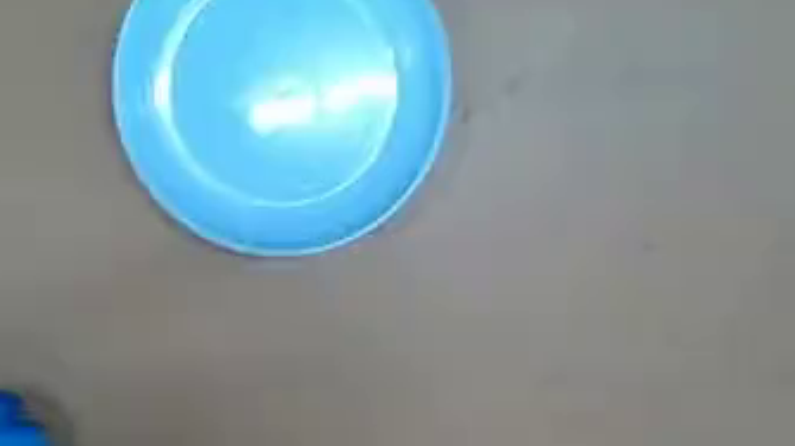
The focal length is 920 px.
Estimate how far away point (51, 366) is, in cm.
59.1
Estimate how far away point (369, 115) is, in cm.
55.8
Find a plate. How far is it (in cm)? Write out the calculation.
Position in the image: (283, 88)
Edge pixels: (112, 81), (449, 81)
Span in pixels = 449 - 112 = 337 px
Real span: about 19.9 cm
Distance = focal length * real span / span in pixels = 920 * 19.9 / 337 = 54.3 cm
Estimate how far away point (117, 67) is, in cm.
53.5
